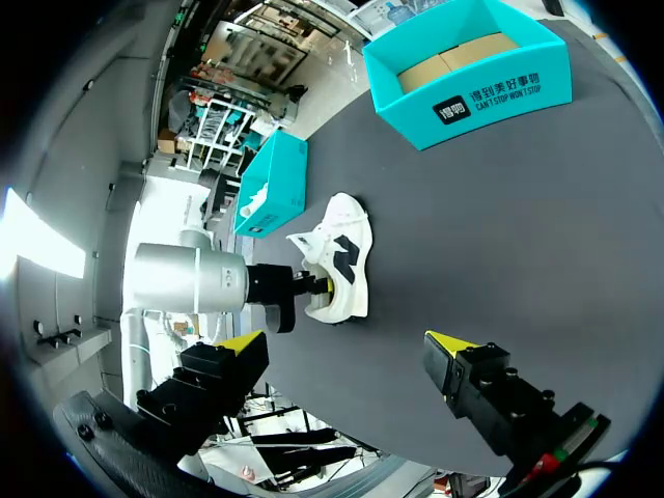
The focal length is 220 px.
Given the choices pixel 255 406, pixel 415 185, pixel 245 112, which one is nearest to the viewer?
pixel 415 185

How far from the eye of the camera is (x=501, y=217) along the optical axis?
0.272m

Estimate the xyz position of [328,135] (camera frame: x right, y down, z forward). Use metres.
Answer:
(-0.059, -0.404, 0.653)

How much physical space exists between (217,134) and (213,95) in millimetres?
891

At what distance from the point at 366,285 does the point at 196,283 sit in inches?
12.80

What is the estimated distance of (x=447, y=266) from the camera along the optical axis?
33.6cm

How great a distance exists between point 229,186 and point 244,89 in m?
1.698

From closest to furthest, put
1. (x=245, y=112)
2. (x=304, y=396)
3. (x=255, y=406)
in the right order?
(x=304, y=396) → (x=255, y=406) → (x=245, y=112)

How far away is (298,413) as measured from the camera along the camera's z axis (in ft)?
6.327

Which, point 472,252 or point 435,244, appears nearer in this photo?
point 472,252

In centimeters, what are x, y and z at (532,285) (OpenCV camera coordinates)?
(26.9, 4.4, 22.6)

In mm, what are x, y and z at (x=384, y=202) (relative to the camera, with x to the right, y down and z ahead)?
(82, -112, 451)

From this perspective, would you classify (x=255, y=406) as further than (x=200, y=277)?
Yes

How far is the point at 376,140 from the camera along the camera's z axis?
1.599ft

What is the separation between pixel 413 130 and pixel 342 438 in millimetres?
1992

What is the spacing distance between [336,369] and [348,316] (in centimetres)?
17.4

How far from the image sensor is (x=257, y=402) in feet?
6.040

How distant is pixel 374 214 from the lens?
46.9cm

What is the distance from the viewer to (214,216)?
3389mm

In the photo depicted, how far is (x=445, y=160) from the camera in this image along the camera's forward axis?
350 millimetres

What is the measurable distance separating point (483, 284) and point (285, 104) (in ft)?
12.214

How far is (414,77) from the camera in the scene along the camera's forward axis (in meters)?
0.403
